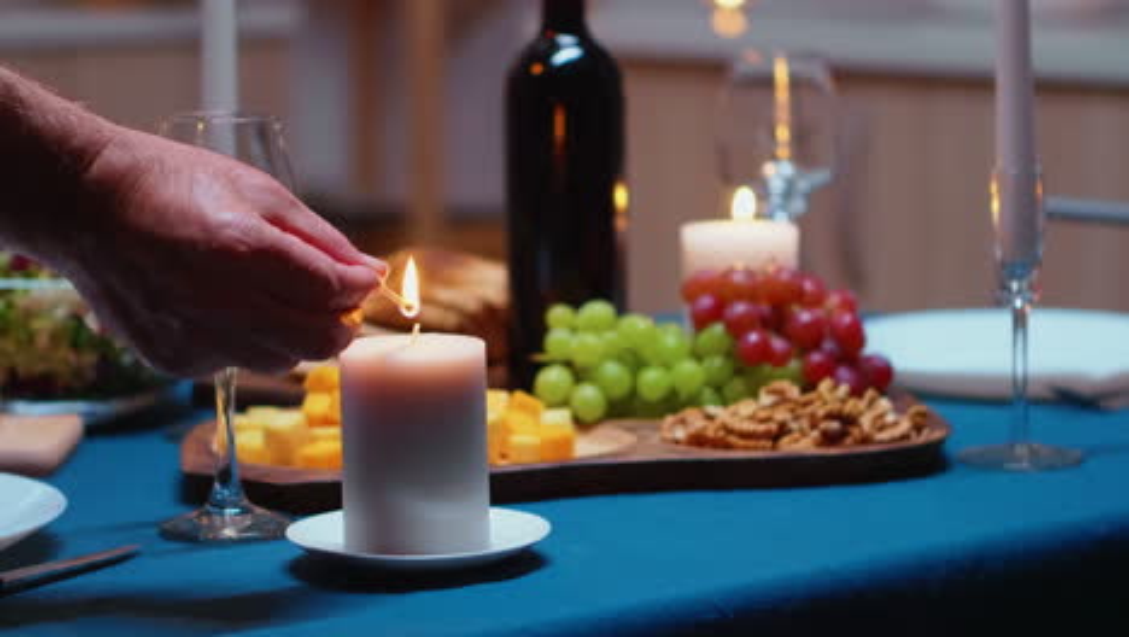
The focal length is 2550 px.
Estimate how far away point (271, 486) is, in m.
1.327
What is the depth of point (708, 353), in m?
1.547
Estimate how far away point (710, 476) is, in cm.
136.6
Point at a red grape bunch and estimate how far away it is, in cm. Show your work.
Pixel: (787, 324)
Edge pixels: (686, 281), (891, 370)
Apparent span = sqrt((891 - 686)^2 + (370 - 281)^2) = 223 px
Real span: about 13.5 cm
Depth = focal length * real span / apparent span = 2550 * 13.5 / 223 = 154.4 cm
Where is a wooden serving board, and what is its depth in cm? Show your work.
Pixel: (601, 469)
Edge pixels: (189, 483), (942, 454)
Apparent span = sqrt((942 - 189)^2 + (483 - 454)^2) = 754 px
Real span: about 40.2 cm
Depth = focal length * real span / apparent span = 2550 * 40.2 / 754 = 136.0 cm
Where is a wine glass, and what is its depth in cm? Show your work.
Pixel: (227, 488)
Edge pixels: (227, 541), (232, 112)
Apparent span = sqrt((232 - 227)^2 + (541 - 112)^2) = 429 px
Real span: about 21.1 cm
Depth = focal length * real span / apparent span = 2550 * 21.1 / 429 = 125.4 cm
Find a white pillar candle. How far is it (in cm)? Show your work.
Pixel: (416, 445)
Edge pixels: (411, 336), (418, 553)
Apparent span = sqrt((418 - 411)^2 + (553 - 336)^2) = 217 px
Real span: about 10.0 cm
Depth = focal length * real span / apparent span = 2550 * 10.0 / 217 = 117.5 cm
